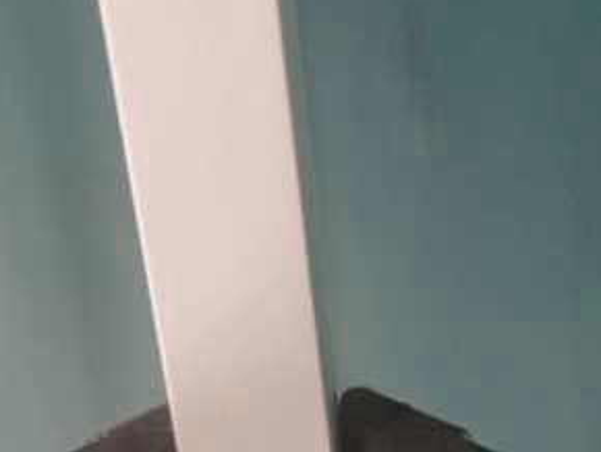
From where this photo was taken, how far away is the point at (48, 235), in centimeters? I'd say 49.3 centimeters.
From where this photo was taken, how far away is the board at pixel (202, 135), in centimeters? I'd say 11.4 centimeters.
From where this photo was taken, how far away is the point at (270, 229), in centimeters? I'd say 11.6 centimeters.
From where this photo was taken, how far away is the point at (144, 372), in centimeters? I'd say 50.9 centimeters.
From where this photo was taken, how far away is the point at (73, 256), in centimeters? I'd say 49.5 centimeters.
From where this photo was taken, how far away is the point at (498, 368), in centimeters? I'd say 49.8 centimeters.
